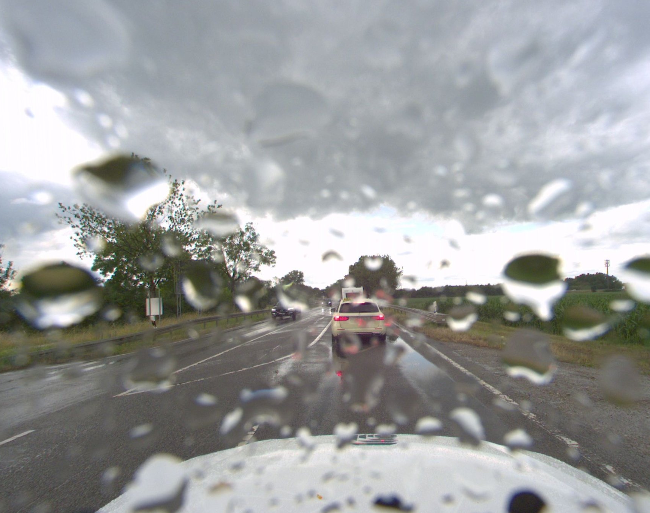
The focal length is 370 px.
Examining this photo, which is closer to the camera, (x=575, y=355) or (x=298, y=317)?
(x=575, y=355)

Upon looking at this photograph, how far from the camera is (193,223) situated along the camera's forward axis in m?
29.9

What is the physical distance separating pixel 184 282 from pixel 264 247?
1262cm

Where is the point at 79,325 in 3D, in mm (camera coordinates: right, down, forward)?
(-24773, 7087, 39760)

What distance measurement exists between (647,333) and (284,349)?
1264cm

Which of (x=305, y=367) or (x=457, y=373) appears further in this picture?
(x=305, y=367)

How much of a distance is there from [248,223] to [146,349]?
33482 mm

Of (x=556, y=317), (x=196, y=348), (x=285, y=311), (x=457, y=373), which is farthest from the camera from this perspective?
(x=285, y=311)

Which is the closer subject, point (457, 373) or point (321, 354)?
point (457, 373)

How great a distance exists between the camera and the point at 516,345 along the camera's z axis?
961 cm

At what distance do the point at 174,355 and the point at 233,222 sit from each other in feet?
102

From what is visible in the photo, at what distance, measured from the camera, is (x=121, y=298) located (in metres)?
44.7

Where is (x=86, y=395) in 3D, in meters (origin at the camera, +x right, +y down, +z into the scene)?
(-4.16, 2.43, 6.72)

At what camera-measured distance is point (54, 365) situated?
35.4 feet

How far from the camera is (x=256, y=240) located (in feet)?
140

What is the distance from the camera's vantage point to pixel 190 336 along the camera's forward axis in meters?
17.6

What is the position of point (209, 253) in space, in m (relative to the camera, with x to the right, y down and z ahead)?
(-12.42, -0.18, 41.91)

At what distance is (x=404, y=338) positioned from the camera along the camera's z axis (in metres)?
12.5

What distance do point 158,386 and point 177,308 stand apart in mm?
49857

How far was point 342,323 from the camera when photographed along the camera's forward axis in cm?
1148

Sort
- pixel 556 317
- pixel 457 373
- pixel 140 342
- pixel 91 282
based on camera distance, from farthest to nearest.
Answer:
pixel 91 282
pixel 556 317
pixel 140 342
pixel 457 373

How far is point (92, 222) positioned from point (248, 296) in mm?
47861

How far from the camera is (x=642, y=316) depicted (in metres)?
12.2
